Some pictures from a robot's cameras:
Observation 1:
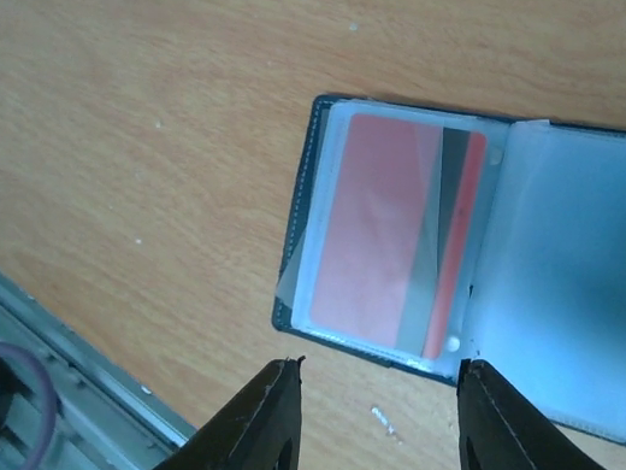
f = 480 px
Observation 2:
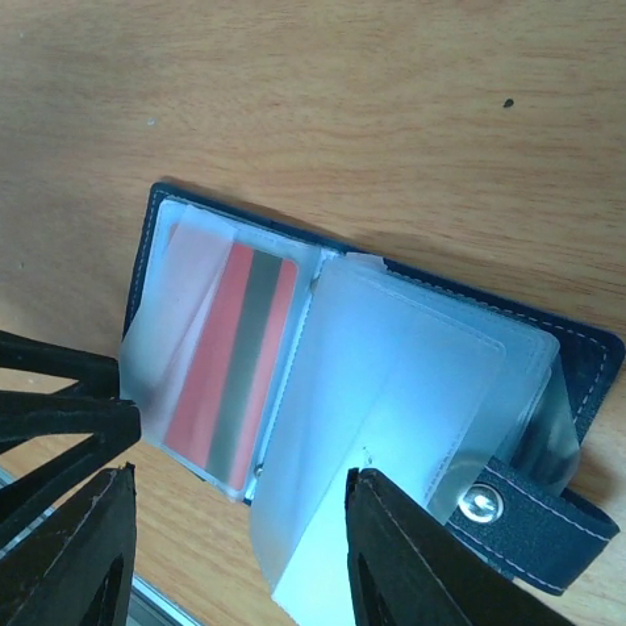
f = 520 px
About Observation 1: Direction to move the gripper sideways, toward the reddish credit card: right.
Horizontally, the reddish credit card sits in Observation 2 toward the left.
